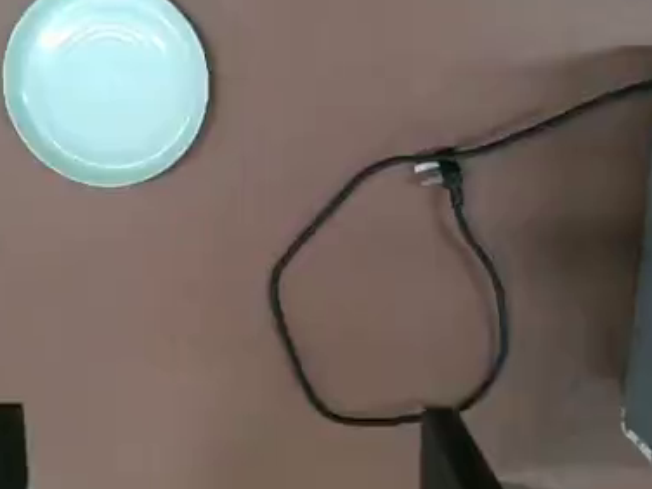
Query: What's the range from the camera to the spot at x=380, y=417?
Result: 69.5 cm
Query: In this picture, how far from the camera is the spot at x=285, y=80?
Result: 59.8 cm
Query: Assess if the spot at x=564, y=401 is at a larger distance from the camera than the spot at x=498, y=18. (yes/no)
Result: yes
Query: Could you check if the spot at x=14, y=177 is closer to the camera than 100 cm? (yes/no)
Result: yes
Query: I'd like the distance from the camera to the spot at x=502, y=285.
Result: 66.1 cm
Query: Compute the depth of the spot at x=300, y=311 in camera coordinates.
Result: 65.9 cm
